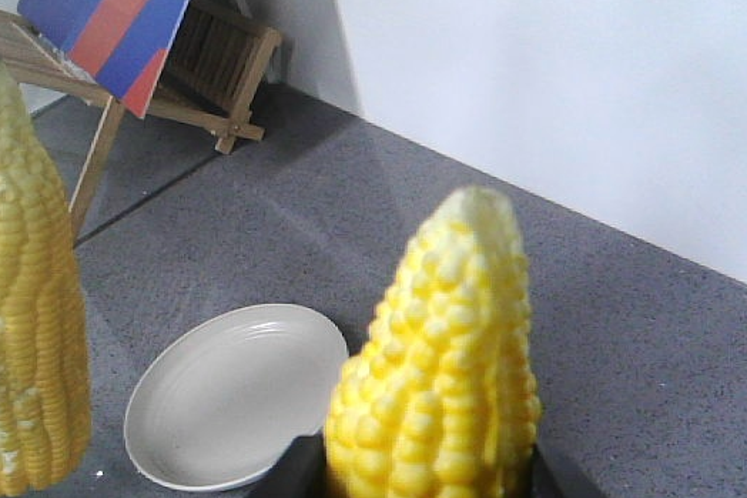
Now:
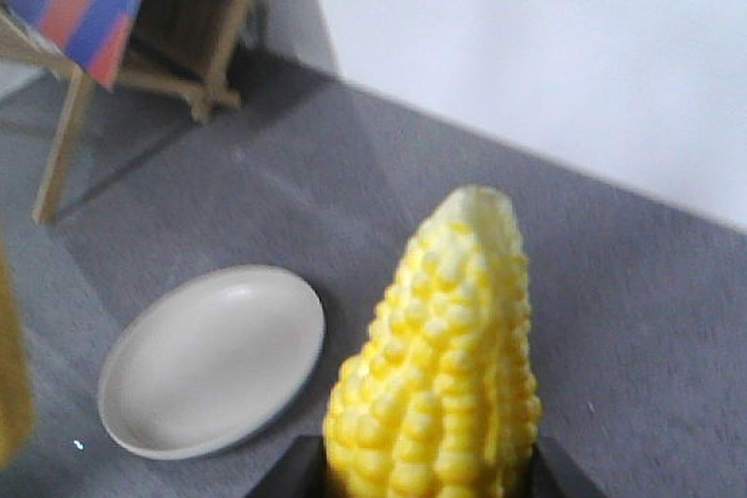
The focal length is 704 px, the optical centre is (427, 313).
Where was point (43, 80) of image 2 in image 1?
[64, 102]
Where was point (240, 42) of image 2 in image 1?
[263, 77]
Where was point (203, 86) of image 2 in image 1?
[227, 119]
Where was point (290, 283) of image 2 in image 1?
[312, 319]
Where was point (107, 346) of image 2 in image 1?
[129, 374]
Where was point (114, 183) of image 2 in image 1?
[137, 210]
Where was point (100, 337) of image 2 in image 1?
[122, 366]
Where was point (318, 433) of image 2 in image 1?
hidden
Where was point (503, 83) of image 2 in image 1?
[527, 134]
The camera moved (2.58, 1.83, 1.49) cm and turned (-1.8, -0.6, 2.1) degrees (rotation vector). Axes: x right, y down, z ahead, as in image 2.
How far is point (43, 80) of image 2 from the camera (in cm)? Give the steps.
Same point in image 1: (64, 102)
Lens distortion: small
Corrected for the turn = (64, 102) rotated by (1.8, 0.6, -2.1) degrees = (62, 92)
Disparity in x = 62 - 43 = 19 px
Pixels from centre = 62 - 427 = -365 px
Depth = (focal length * move right - pixels from centre * move ahead) / disparity = (704 * 2.58 - (-365) * 1.49) / 19 = (1816.32 - (-543.85)) / 19 = 2360.17 / 19 = 124.2 cm
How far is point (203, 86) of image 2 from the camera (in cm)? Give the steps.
Same point in image 1: (227, 119)
Lens distortion: small
Corrected for the turn = (227, 119) rotated by (1.8, 0.6, -2.1) degrees = (226, 103)
Disparity in x = 226 - 203 = 23 px
Pixels from centre = 226 - 427 = -201 px
Depth = (focal length * move right - pixels from centre * move ahead) / disparity = (704 * 2.58 - (-201) * 1.49) / 23 = (1816.32 - (-299.49)) / 23 = 2115.81 / 23 = 92.0 cm
